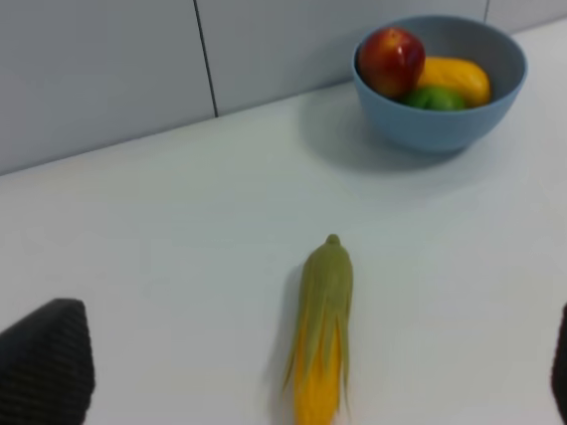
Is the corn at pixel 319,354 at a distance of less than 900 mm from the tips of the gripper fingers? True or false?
True

